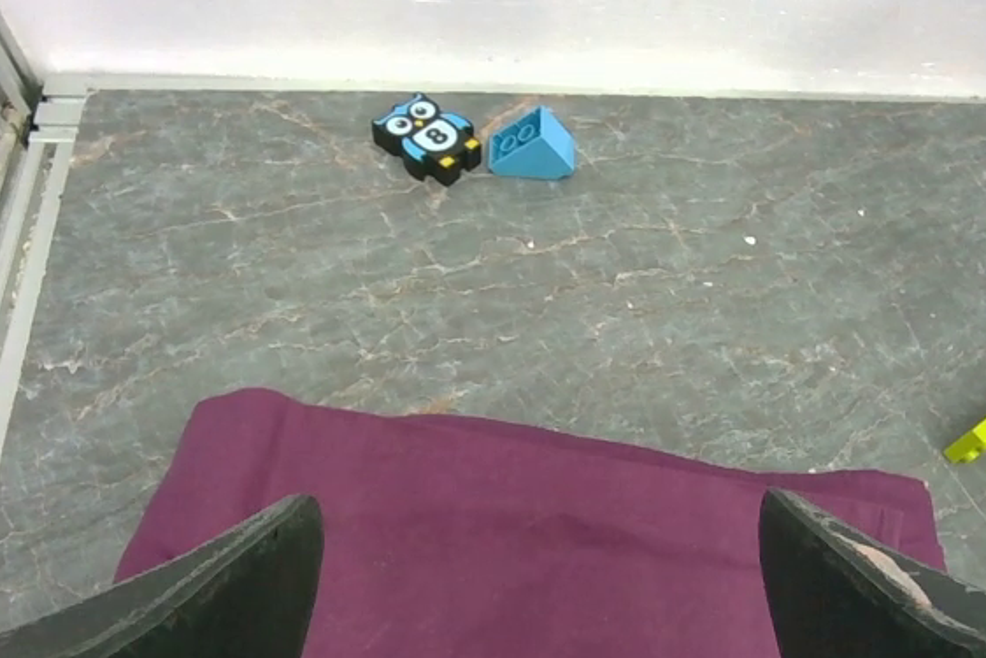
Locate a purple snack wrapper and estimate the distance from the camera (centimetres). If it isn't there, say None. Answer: None
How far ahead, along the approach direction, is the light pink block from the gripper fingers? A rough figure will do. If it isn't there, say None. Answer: None
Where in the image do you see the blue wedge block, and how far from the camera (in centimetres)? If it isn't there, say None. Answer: column 528, row 146, 52 cm
